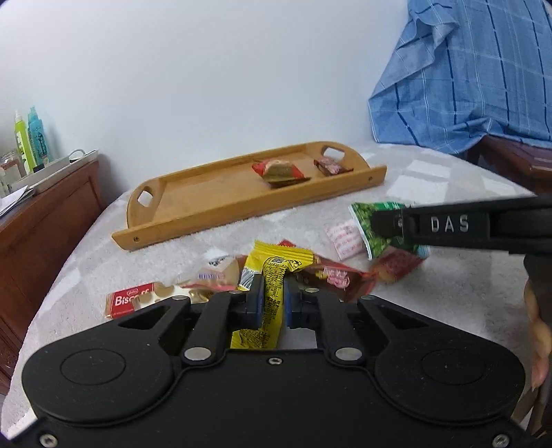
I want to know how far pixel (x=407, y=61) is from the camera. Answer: 62.2 cm
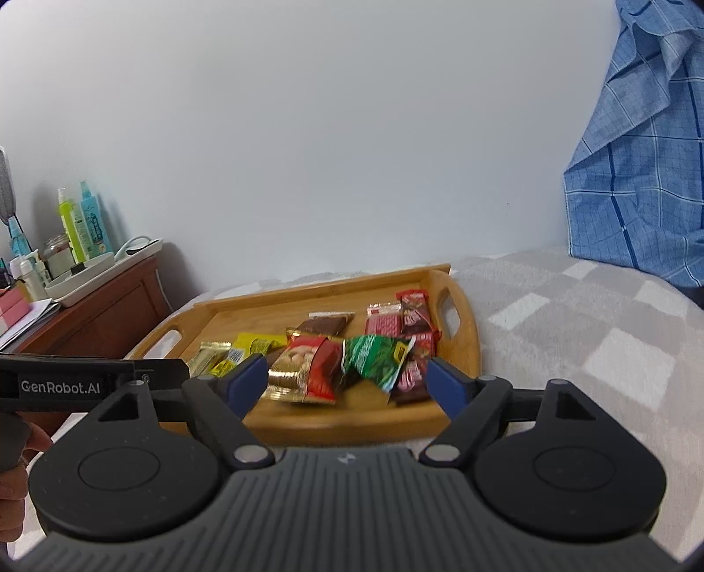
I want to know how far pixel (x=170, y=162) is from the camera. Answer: 58.0 cm
